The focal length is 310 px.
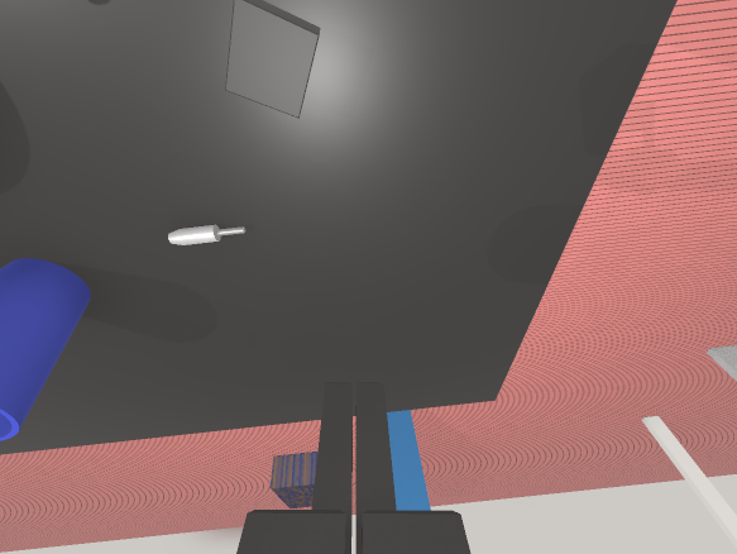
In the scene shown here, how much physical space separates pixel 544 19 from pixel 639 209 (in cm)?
121.8

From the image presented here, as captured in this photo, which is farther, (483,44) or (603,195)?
(603,195)

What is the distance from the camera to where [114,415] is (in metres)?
0.344

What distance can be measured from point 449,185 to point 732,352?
238.9 cm

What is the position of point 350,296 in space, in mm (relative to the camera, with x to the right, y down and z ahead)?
(-15, 16, 255)

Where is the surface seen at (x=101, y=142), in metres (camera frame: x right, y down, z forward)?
(-0.140, -0.071, 0.161)

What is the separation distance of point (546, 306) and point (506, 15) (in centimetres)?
141.0

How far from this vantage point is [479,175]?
7.77 inches

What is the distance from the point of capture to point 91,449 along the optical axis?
1.856 metres

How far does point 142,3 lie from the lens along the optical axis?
13.0cm

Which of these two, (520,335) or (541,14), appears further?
(520,335)

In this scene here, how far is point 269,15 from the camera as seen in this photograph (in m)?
0.114

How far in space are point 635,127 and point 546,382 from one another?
1.393 meters

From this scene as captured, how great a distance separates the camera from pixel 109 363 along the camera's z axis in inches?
11.09

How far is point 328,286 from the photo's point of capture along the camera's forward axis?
245 mm

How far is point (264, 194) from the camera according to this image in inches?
7.48

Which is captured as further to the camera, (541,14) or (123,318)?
(123,318)
